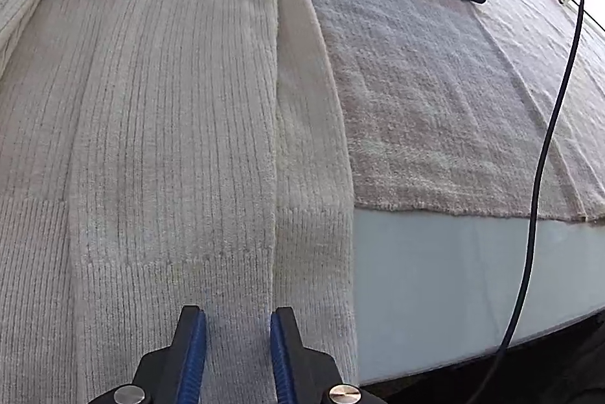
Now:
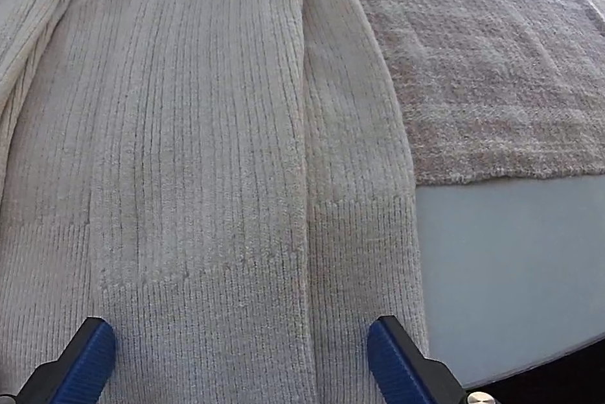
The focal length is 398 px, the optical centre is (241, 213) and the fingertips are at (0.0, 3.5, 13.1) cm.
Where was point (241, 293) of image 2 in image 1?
[219, 282]
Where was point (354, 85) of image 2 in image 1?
[312, 114]
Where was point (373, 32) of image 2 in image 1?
[331, 70]
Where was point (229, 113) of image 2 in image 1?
[209, 120]
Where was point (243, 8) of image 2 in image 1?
[225, 27]
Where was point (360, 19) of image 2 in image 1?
[322, 57]
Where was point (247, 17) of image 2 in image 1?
[229, 36]
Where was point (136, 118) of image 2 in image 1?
[122, 109]
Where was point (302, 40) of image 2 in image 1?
[276, 67]
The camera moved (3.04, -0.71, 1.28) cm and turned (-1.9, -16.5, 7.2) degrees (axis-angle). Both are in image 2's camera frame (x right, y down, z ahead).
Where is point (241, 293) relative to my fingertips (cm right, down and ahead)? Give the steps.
Same point in image 1: (219, 282)
Lens distortion: small
Without the rotation = (219, 282) rotated by (1.9, 16.5, -7.2) degrees = (343, 265)
Shift in x = 343 - 241 = 102 px
Pixels from centre = 343 - 241 = 102 px
Depth = (focal length * move right - pixels from centre * move ahead) / shift = (398 * 3.04 - 102 * 1.28) / 102 = (1209.92 - 130.56) / 102 = 1079.36 / 102 = 10.6 cm
Right of the camera = (x - centre x) * depth / focal length = (241 - 241) * 10.6 / 398 = 0.0 cm
Down from the camera = (y - centre y) * depth / focal length = (293 - 213) * 10.6 / 398 = 2.1 cm
From the fingertips = (right, down, depth) - fingertips = (0.0, 2.1, 10.6) - (0.0, 3.5, 13.1) = (0.0, -1.4, -2.5) cm
Would closing now pinch that exact spot? no
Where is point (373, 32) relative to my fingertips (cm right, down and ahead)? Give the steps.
Same point in image 1: (331, 70)
Lens distortion: too large to triangulate
Depth ≈ 17.4 cm
Right of the camera ≈ 6.5 cm
Down from the camera ≈ -9.0 cm
From the fingertips = (right, down, depth) - fingertips = (6.5, -9.0, 17.4) - (0.0, 3.5, 13.1) = (6.5, -12.5, 4.3) cm
Would closing now pinch that exact spot? no
